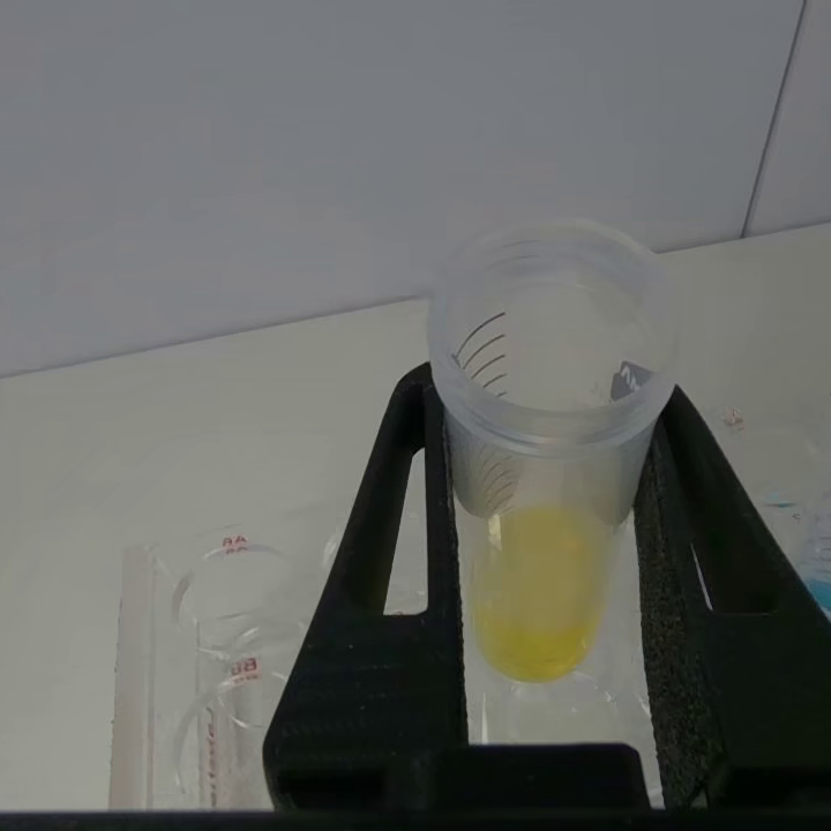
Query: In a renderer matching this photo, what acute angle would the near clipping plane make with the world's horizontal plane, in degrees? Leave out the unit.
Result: 44
